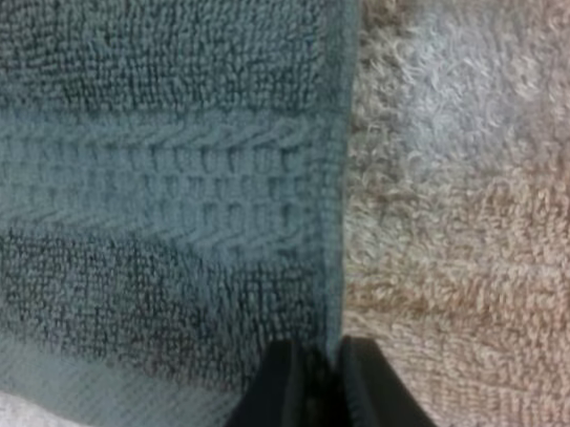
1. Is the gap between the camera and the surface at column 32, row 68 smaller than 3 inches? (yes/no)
No.
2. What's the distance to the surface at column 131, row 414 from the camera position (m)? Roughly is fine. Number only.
0.15
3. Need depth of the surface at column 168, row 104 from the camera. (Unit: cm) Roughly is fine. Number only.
13
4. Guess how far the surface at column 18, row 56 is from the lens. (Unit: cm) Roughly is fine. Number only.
14
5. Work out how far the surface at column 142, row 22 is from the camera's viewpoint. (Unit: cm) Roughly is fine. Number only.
13
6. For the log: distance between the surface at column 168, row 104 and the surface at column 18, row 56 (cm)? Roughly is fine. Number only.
4
